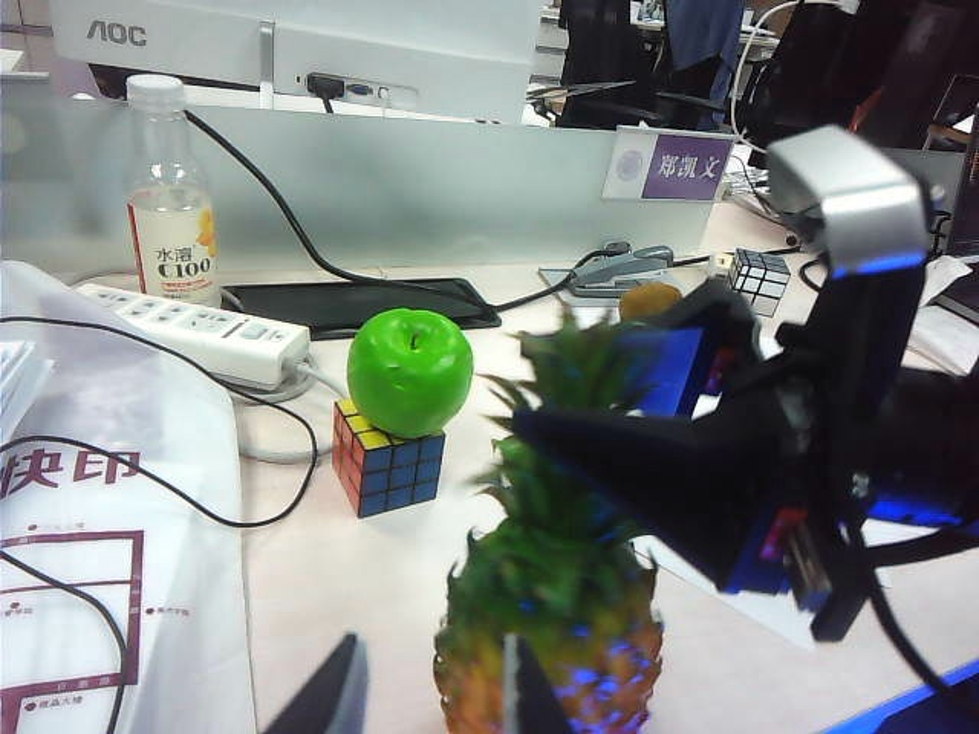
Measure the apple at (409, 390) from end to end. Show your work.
Actual span ≈ 8.0 cm
Edge pixels: (409, 309), (409, 438)
Span in the image = 438 - 309 = 129 px
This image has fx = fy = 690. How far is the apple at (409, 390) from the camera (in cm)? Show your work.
Distance = focal length × actual span / span in the image = 690 × 8.0 / 129 = 42.8 cm
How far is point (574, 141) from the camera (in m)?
0.798
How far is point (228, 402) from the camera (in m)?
0.486
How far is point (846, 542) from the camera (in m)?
0.190
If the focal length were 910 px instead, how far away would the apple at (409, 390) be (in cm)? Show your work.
Distance = focal length × actual span / span in the image = 910 × 8.0 / 129 = 56.4 cm
